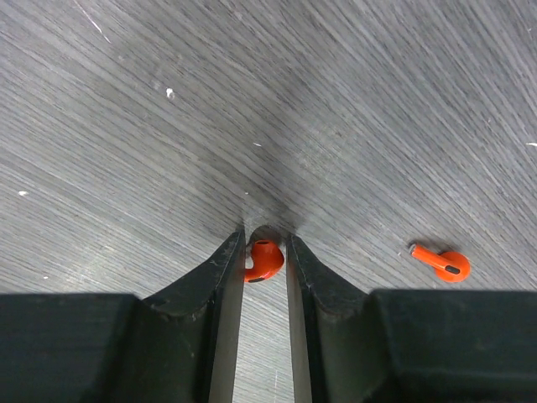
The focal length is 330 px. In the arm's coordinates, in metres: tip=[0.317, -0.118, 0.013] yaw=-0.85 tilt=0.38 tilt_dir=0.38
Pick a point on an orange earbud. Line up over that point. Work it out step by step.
Orange earbud: pixel (267, 256)
Where the gripper would land: (263, 240)
Gap right in the picture ~ 0.001 m
Gap up in the picture ~ -0.003 m
Picture right, in the arm's axes = (cos(yaw), sin(yaw)) = (cos(-0.85), sin(-0.85)) = (0.660, -0.751)
Picture up, in the arm's axes = (-sin(yaw), cos(yaw)) = (0.751, 0.660)
Move = gap right * picture right + gap up * picture up = 0.001 * (0.660, -0.751) + (-0.003) * (0.751, 0.660) = (-0.002, -0.003) m
New position = tip + move = (0.317, -0.118) + (-0.002, -0.003) = (0.315, -0.121) m
Length of the move = sqrt((-0.002)**2 + (-0.003)**2) = 0.004 m
Lined up before the move (within 0.02 m)? 0.004 < 0.02, so yes
